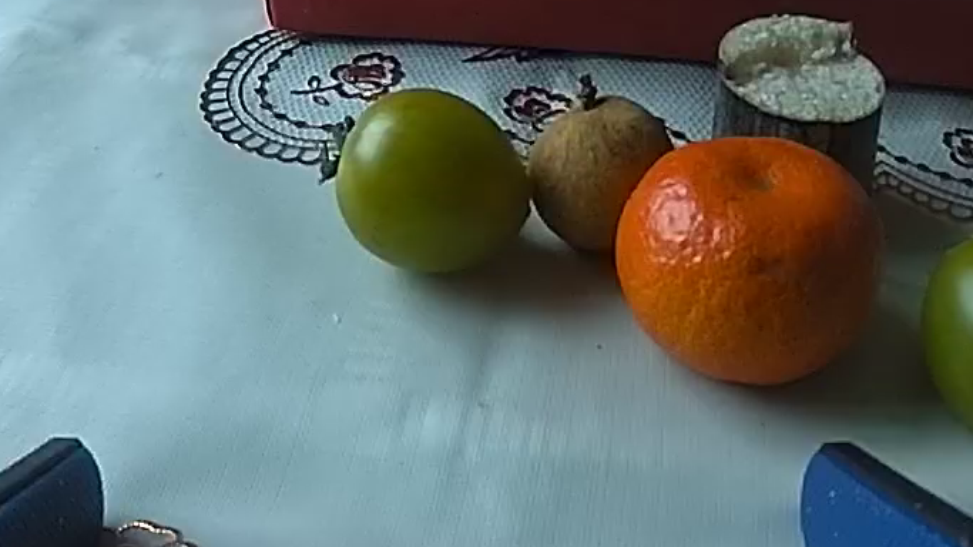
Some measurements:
- the small orange @ <750, 242> width estimate: 4.4 centimetres.
- width (the green fruit @ <432, 191>): 3.2 centimetres.
- depth reading for the brown fruit @ <599, 147>: 19.5 centimetres.
- the small orange @ <750, 242> depth estimate: 16.1 centimetres.
